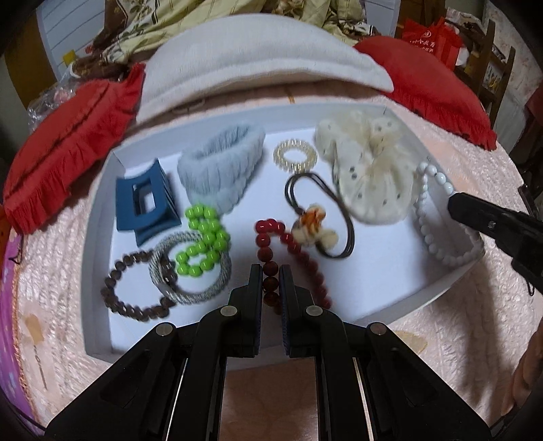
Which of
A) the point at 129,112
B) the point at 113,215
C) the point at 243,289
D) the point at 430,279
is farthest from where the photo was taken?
the point at 129,112

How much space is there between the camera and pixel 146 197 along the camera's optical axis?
0.178 metres

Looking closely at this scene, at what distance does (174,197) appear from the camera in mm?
177

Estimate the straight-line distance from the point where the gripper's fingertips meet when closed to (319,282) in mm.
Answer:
36

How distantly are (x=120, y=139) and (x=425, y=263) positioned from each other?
0.362m

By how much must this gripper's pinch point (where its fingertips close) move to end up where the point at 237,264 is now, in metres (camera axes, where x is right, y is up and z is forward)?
(-0.022, 0.004, 0.017)

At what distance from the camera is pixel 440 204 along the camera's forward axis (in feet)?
0.529

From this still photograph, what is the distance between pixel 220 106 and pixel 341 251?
0.797ft

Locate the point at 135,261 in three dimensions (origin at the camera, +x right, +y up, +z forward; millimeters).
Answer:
(-111, -32, 147)

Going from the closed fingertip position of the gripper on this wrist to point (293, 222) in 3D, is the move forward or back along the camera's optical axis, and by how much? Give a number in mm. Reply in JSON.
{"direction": "forward", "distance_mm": 32}

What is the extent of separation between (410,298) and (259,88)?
325mm

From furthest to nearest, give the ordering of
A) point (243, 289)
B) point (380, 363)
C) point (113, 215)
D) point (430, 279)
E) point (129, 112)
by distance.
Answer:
point (129, 112), point (113, 215), point (430, 279), point (243, 289), point (380, 363)

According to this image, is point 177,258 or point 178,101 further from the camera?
point 178,101

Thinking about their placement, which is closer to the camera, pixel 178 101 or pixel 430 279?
pixel 430 279

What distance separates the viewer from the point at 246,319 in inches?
3.03

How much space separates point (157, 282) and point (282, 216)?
0.351 feet

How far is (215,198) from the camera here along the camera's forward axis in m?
0.148

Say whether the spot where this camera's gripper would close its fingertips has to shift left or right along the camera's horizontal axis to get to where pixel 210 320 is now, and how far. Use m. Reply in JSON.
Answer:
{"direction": "left", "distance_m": 0.022}

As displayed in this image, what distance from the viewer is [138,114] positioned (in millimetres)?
212

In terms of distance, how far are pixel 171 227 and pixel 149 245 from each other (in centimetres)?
2.5

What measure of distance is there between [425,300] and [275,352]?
10.6 cm

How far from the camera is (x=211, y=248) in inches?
5.72

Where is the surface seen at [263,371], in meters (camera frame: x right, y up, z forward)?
(-0.003, -0.098, 0.112)

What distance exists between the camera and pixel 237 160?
142mm

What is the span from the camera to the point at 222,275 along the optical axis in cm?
14.1

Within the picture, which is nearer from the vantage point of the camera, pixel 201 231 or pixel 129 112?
pixel 201 231

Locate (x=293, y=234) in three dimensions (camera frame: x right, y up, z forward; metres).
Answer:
(0.018, -0.009, 0.153)
